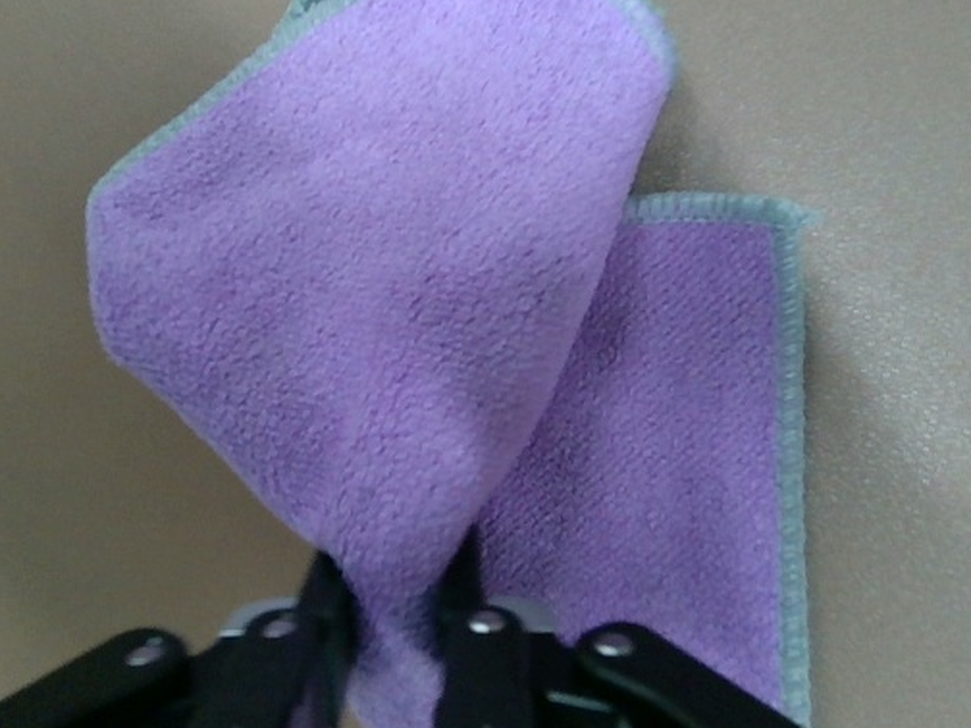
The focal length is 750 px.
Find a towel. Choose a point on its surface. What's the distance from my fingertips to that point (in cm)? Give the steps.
Where the fingertips would meet: pixel (400, 561), depth ≈ 16.4 cm
Towel: pixel (378, 266), depth ≈ 13.5 cm
Forward = object depth - fingertip depth = 13.5 - 16.4 = -2.9 cm
Right of the fingertips ≈ -0.2 cm
Down from the fingertips ≈ -6.4 cm
Distance = √(forward² + right² + down²) = √((-2.9)² + (-0.2)² + (-6.4)²) = 7.0 cm
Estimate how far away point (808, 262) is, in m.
0.150
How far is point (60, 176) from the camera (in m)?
0.203
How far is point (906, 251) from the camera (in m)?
0.145
